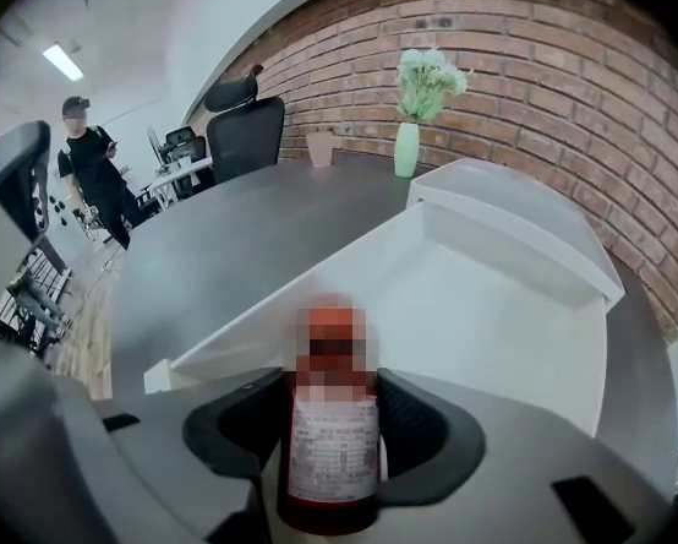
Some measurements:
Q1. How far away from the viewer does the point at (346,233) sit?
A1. 24.9 cm

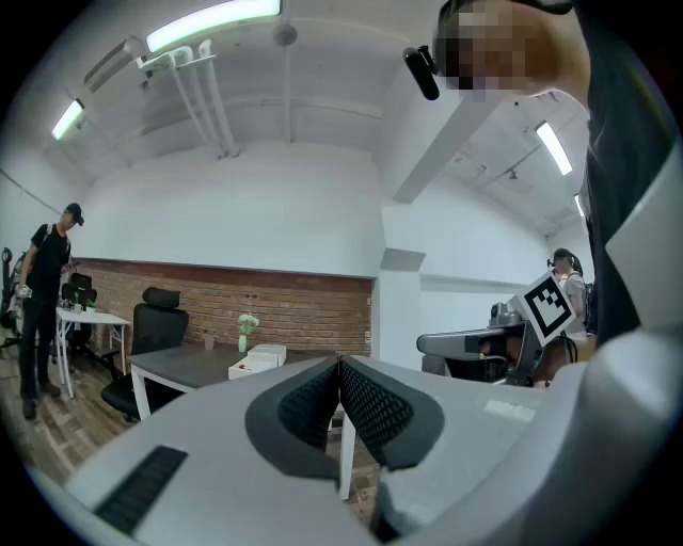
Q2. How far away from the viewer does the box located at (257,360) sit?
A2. 82.6 cm

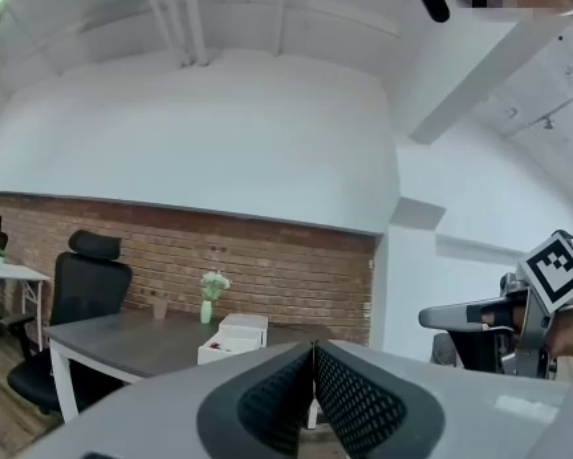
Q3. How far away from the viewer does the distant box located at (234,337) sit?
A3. 80.4 cm

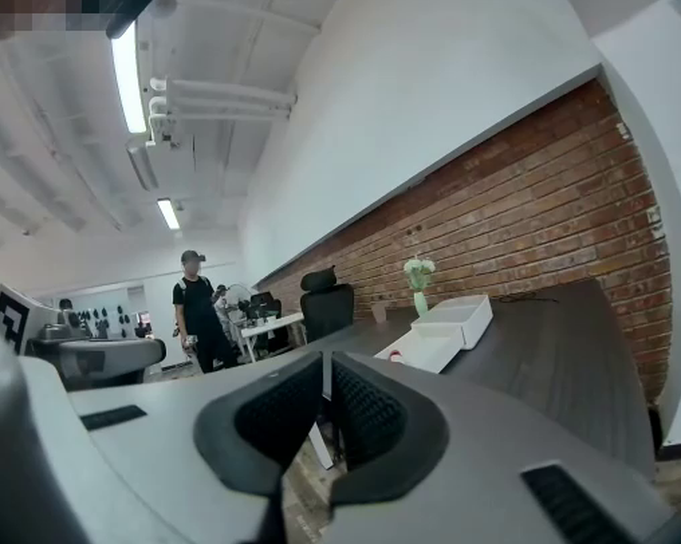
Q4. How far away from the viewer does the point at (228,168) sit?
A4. 269.7 cm

